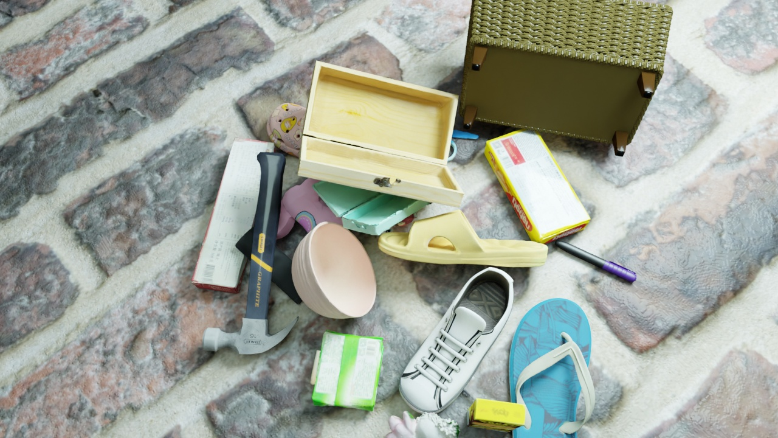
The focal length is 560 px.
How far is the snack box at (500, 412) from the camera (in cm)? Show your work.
Edges: (468, 411), (525, 418)
Actual size across the view ≈ 7.6 cm
Size in the image = √((525 - 468)² + (418 - 411)²) = 57 px
Distance from the camera = focal length × actual size / size in the image = 560 × 7.6 / 57 = 74.7 cm
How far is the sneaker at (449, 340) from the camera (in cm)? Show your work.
Edges: (508, 274), (411, 408)
Actual size across the view ≈ 24.1 cm
Size in the image = √((508 - 411)² + (408 - 274)²) = 165 px
Distance from the camera = focal length × actual size / size in the image = 560 × 24.1 / 165 = 81.8 cm
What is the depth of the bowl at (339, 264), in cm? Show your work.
Edges: (333, 223), (333, 318)
Actual size across the view ≈ 14.6 cm
Size in the image = 318 - 223 = 95 px
Distance from the camera = focal length × actual size / size in the image = 560 × 14.6 / 95 = 86.1 cm
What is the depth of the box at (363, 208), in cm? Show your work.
Edges: (313, 185), (425, 207)
Actual size across the view ≈ 18.3 cm
Size in the image = √((425 - 313)² + (207 - 185)²) = 114 px
Distance from the camera = focal length × actual size / size in the image = 560 × 18.3 / 114 = 89.9 cm
